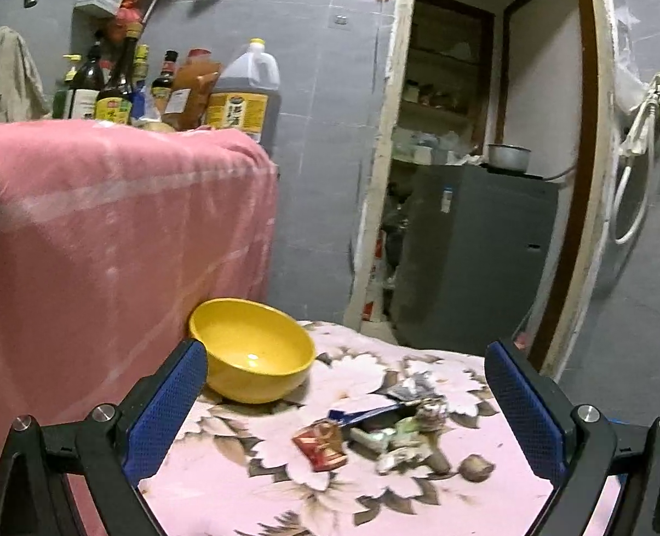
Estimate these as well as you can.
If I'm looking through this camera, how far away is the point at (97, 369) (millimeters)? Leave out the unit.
145

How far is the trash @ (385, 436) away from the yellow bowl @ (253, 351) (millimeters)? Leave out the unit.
191

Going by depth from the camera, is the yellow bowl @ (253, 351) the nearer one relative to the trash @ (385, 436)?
No.

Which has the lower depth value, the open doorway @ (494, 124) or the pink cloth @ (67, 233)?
pink cloth

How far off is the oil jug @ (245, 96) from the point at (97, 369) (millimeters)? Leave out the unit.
538

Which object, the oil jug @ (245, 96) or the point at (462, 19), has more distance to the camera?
point at (462, 19)

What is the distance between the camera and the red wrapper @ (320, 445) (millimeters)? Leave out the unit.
256

